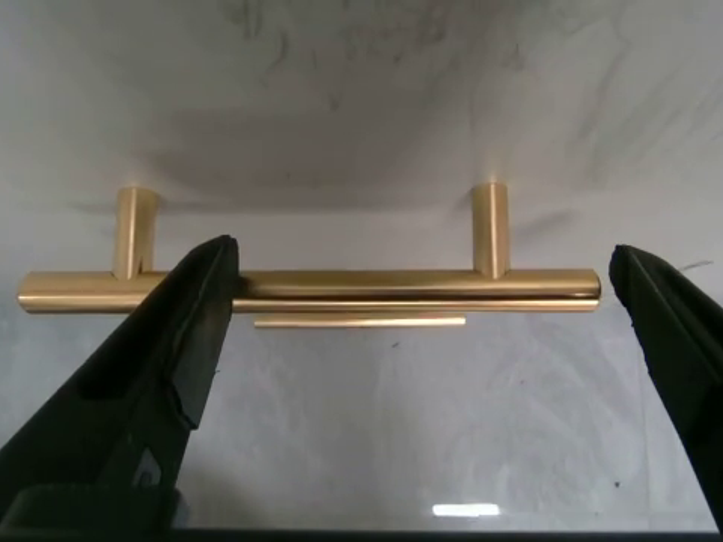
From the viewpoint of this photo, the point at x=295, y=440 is 53 centimeters away.
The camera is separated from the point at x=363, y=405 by 53 centimeters.
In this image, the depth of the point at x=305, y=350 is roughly 54 centimeters.
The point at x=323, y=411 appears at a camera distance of 53 centimeters.
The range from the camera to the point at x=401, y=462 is 52 centimeters.
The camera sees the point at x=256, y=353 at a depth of 54 centimeters.
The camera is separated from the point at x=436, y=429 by 52 centimeters.
